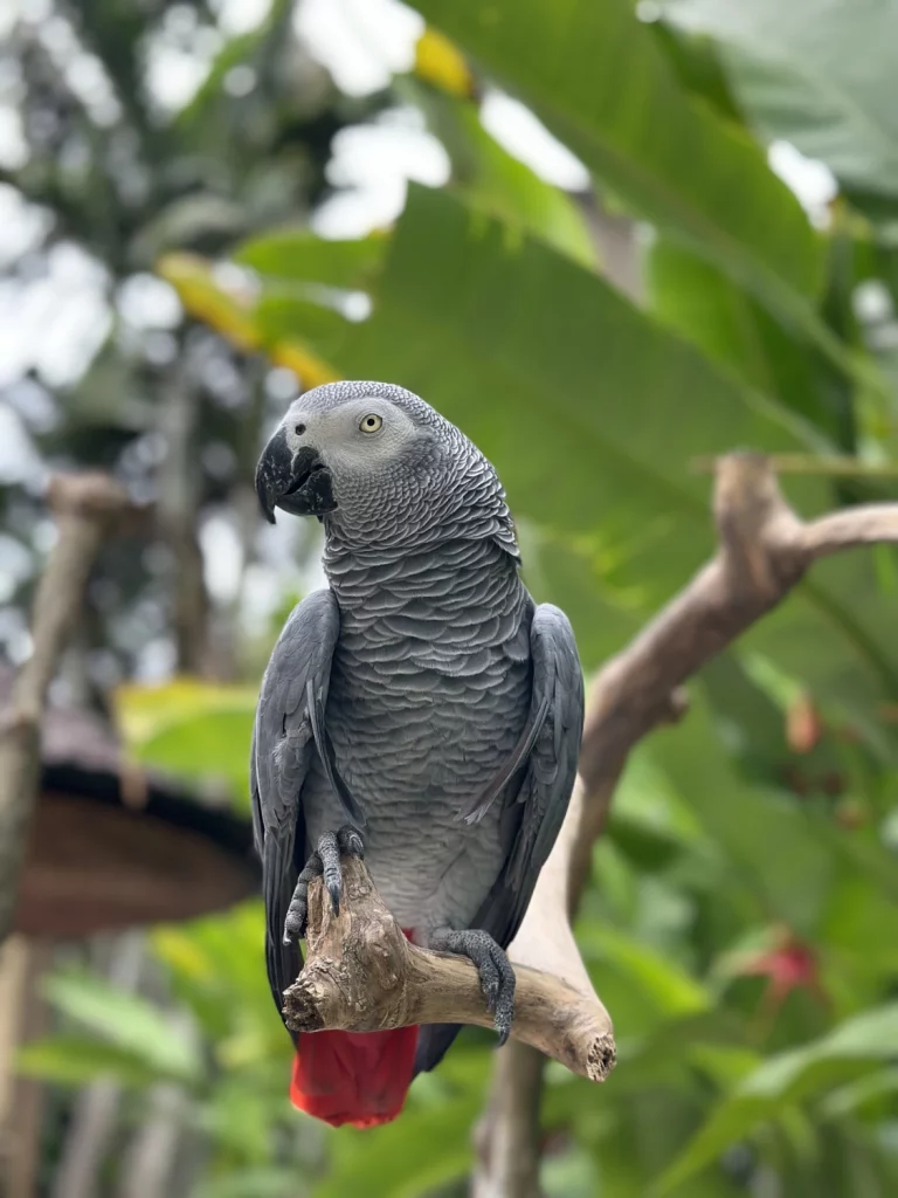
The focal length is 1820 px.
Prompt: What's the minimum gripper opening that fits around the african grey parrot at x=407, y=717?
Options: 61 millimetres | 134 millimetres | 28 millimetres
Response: 134 millimetres

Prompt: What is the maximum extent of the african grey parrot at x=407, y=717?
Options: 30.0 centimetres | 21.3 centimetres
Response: 30.0 centimetres

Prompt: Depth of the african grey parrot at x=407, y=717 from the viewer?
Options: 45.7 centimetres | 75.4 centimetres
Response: 75.4 centimetres

